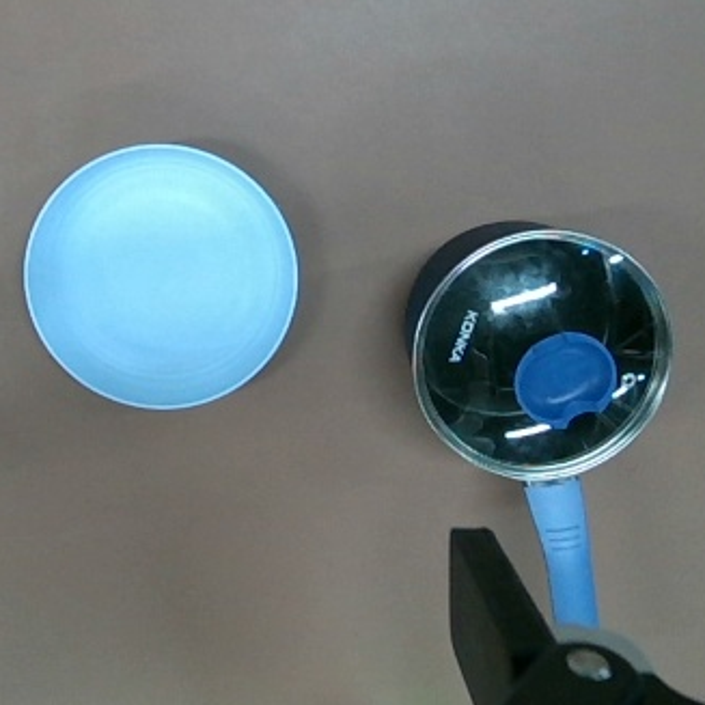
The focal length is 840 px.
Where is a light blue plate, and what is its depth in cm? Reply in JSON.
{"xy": [160, 259], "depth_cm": 63.5}
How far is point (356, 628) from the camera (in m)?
0.69
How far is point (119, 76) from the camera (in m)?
0.61
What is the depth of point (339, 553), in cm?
67.4
